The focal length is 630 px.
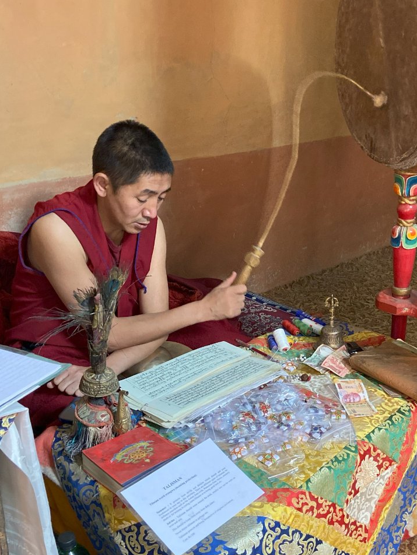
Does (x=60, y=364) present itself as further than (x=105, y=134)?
No

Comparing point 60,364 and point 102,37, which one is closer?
point 60,364

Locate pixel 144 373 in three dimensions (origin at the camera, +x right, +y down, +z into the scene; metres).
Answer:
(-0.16, 0.24, 1.59)

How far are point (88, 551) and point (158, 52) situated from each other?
1822mm

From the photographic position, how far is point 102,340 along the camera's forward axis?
128 centimetres

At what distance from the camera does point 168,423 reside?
139cm

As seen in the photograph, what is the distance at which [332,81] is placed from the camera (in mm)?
3227

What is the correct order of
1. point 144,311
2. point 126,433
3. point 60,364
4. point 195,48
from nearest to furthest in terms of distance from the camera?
1. point 60,364
2. point 126,433
3. point 144,311
4. point 195,48

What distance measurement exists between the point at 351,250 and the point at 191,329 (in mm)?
1810

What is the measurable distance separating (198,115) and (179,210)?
40cm

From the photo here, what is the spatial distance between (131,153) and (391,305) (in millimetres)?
938

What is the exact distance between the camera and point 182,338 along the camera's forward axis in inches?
87.3

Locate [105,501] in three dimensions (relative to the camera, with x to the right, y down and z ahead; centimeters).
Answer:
(-21, 45, 126)

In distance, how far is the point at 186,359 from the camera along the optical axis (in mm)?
1647

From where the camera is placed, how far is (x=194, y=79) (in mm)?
2651

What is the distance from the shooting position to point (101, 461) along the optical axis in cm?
126

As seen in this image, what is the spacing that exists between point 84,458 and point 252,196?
1945mm

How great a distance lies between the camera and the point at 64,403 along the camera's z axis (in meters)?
1.72

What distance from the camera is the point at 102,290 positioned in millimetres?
1247

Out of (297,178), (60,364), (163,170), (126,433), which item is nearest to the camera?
(60,364)

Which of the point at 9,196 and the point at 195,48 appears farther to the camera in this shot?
the point at 195,48

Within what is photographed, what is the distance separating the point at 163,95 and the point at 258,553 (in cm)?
189

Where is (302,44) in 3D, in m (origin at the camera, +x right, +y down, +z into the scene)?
(0.44, -1.09, 3.01)
